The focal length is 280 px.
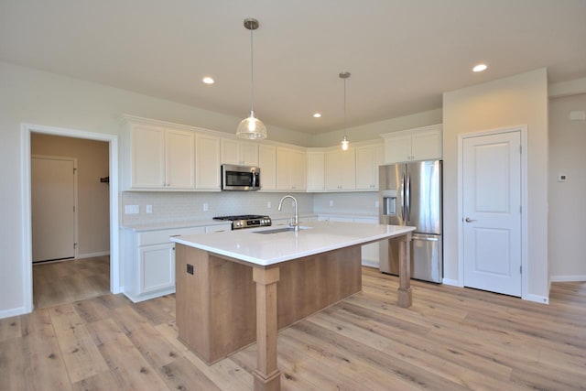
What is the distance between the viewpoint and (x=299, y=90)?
381 cm

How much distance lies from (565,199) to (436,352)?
11.5 feet

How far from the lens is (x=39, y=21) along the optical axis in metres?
2.30

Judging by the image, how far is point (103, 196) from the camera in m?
6.11

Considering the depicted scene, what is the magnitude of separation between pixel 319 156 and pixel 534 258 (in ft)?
12.4

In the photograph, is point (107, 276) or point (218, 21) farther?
point (107, 276)

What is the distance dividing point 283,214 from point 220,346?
3.56m

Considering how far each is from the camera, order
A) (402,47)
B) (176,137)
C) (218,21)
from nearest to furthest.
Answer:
(218,21) < (402,47) < (176,137)

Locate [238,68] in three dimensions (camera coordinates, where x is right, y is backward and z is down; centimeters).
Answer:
(-60, -313, -140)

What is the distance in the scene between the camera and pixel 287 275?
278 cm

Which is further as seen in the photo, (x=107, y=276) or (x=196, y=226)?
(x=107, y=276)

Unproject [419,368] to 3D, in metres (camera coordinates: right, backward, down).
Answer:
(0.92, -2.07, 1.26)

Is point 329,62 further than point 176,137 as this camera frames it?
No

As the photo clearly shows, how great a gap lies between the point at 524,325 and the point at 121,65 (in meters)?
4.85

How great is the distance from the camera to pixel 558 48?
2766mm

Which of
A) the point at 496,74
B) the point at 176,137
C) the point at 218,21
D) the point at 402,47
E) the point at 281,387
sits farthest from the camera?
the point at 176,137

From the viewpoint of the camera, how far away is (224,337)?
2221mm

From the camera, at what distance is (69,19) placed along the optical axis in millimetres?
2275

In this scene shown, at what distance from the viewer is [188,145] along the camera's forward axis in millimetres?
4086

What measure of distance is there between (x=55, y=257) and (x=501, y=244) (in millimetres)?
7477

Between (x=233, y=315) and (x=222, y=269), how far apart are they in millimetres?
402

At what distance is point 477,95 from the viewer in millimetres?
3660

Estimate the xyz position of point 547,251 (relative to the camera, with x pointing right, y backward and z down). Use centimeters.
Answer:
(291, -325, 64)
